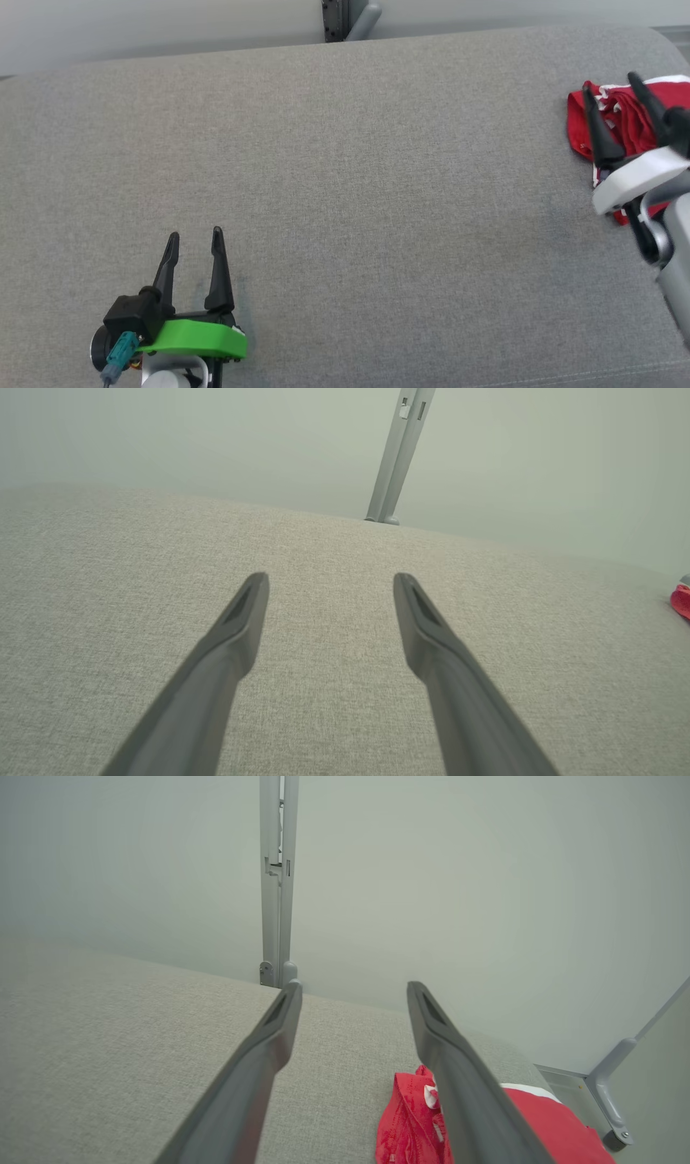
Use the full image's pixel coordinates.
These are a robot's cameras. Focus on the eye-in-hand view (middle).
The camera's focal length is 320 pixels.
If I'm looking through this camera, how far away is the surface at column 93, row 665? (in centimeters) 18.1 cm.
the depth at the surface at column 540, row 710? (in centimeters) 22.9 cm.
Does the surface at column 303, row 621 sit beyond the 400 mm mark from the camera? No.
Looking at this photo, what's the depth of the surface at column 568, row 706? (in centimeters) 23.8 cm.
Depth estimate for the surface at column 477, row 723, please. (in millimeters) 63 mm.
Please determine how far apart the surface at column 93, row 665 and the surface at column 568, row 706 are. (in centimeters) 32.3 cm.
